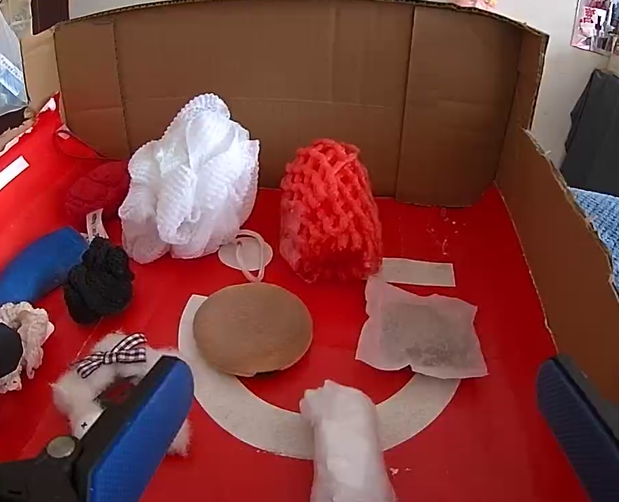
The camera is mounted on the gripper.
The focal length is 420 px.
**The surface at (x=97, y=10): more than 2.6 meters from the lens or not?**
no

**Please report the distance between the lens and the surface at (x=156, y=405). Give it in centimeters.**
about 9.0 centimeters

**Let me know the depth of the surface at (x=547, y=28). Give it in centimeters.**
about 96.8 centimeters

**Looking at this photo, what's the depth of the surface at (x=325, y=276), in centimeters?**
about 21.7 centimeters

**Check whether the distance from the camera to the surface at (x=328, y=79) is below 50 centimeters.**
yes

